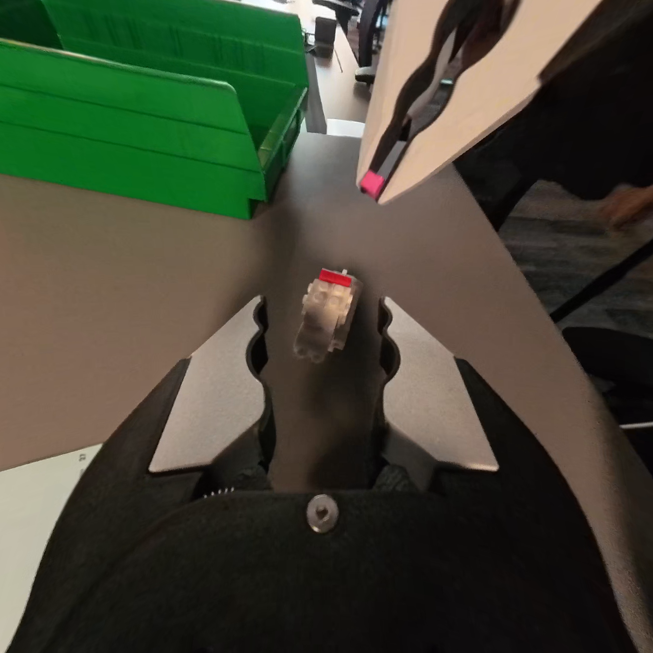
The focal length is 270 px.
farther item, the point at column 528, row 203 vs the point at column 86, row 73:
The point at column 528, row 203
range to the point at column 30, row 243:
8.2 in
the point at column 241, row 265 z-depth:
8.8 in
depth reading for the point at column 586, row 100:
4.9 in
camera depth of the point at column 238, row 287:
8.3 in
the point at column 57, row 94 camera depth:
7.0 in
